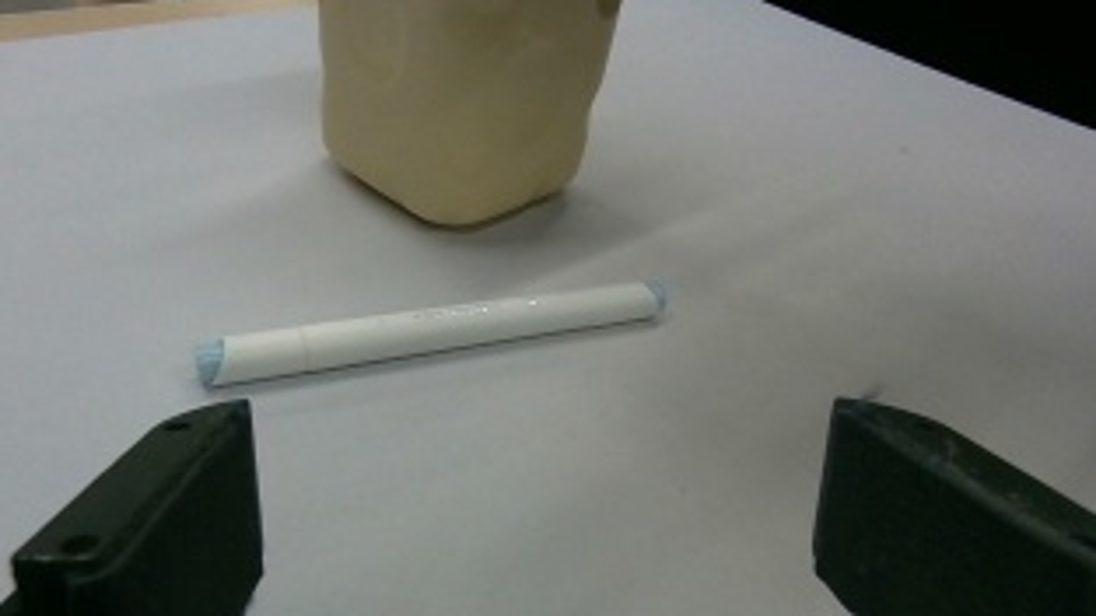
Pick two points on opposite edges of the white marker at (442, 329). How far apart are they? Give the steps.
True size ≈ 14.4 cm
Edge pixels: (197, 364), (662, 298)
Size in the image = √((662 − 197)² + (364 − 298)²) = 470 px
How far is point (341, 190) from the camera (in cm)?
29.3
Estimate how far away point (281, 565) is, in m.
0.17
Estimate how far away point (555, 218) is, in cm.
30.0
